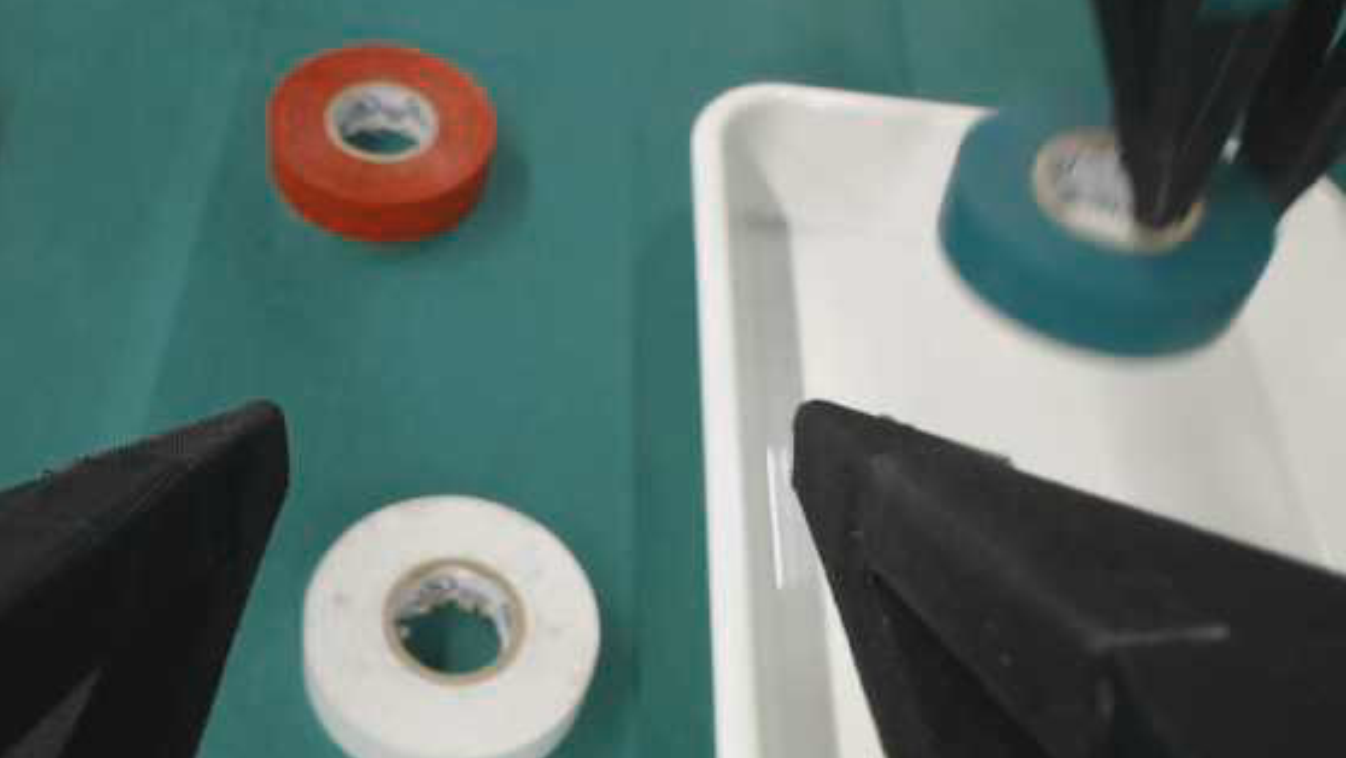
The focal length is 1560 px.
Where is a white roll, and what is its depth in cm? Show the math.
Pixel: (425, 730)
Edges: (305, 644), (597, 644)
Size in pixels = 597 - 305 = 292 px
Actual size ≈ 7.5 cm
Depth = focal length × actual size / size in pixels = 1560 × 7.5 / 292 = 40.1 cm
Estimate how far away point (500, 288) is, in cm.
49.6
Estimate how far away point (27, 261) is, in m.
0.475
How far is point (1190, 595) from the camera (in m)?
0.094
